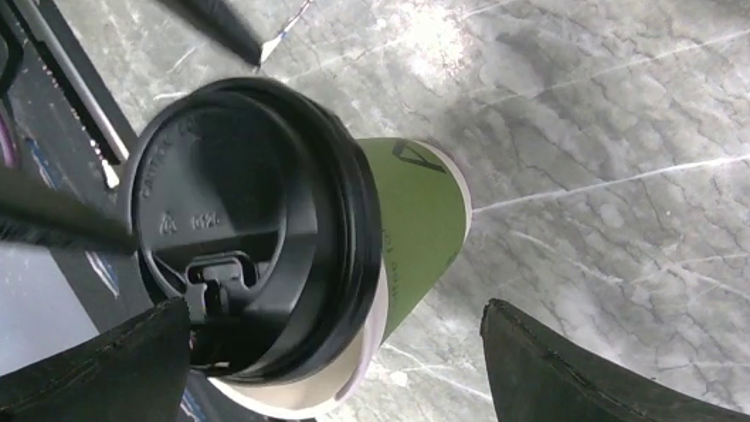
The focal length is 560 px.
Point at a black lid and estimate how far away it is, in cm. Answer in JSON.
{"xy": [255, 213], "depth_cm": 13.7}
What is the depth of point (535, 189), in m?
0.22
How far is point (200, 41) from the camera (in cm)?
29.9
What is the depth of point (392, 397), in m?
0.29
